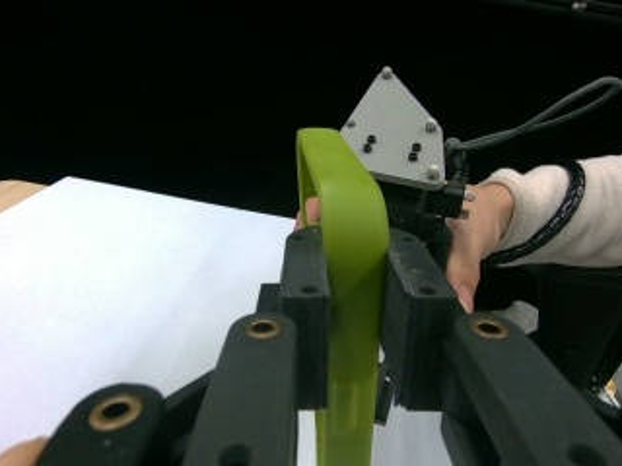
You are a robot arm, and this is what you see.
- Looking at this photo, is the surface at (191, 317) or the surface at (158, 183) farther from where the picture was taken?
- The surface at (158, 183) is deeper.
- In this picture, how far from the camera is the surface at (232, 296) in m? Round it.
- It's roughly 0.41m from the lens.
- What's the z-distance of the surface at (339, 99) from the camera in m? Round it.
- 1.04m or so.
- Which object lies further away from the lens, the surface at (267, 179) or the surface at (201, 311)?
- The surface at (267, 179), it's more distant.
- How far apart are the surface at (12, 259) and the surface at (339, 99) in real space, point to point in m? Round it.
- 0.81m or so.
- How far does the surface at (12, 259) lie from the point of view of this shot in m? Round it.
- Looks like 0.40m.
